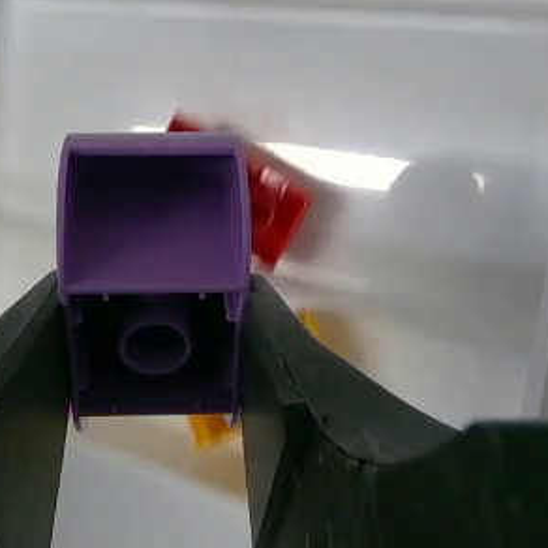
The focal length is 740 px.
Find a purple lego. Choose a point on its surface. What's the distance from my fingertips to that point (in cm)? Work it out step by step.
Where the fingertips would meet: pixel (156, 292), depth ≈ 14.9 cm
Purple lego: pixel (154, 241), depth ≈ 12.4 cm
Ahead = object depth - fingertip depth = 12.4 - 14.9 = -2.5 cm
Right of the fingertips ≈ 0.1 cm
Down from the fingertips ≈ -1.2 cm
Total distance = √(ahead² + right² + down²) = √((-2.5)² + 0.1² + (-1.2)²) = 2.8 cm
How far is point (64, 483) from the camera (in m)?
0.347
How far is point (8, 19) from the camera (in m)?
0.350
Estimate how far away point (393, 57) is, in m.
0.266
